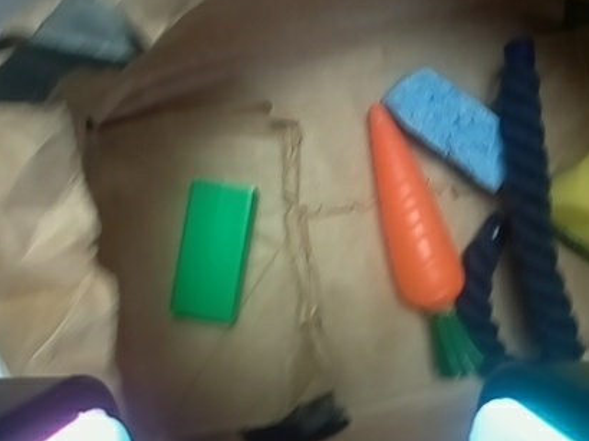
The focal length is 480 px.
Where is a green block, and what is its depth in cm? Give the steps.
Location: (220, 207)
Edges: (202, 319), (225, 184)
Apparent size = √((225 - 202)² + (319 - 184)²) = 137 px
Physical size ≈ 6.2 cm
Depth = focal length · physical size / apparent size = 480 · 6.2 / 137 = 21.7 cm
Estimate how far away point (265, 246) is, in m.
0.23
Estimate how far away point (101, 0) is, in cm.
12.0
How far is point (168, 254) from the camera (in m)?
0.23
